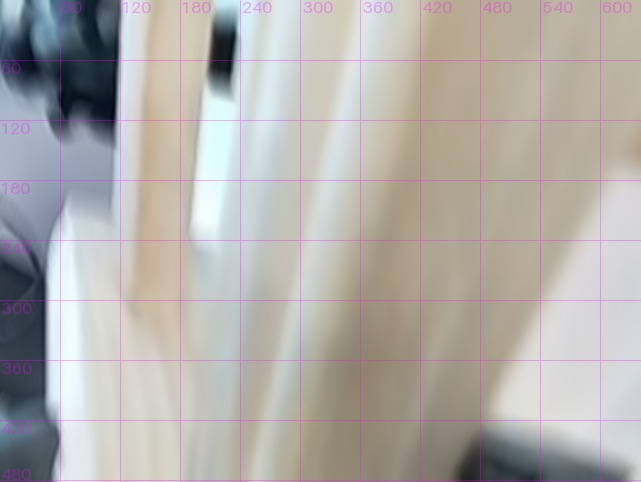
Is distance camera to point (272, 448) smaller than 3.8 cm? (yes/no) no
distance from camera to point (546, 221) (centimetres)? about 6.7 cm
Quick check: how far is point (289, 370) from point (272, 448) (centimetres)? about 0.9 cm
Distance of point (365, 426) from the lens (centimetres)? about 7.3 cm
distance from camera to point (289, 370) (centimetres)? about 7.2 cm
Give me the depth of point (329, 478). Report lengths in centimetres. about 7.4 cm
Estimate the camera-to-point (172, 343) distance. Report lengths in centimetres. about 19.5 cm
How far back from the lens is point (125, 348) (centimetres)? about 18.8 cm
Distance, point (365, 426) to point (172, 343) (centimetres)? about 13.0 cm
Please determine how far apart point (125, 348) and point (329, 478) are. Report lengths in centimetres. about 12.4 cm
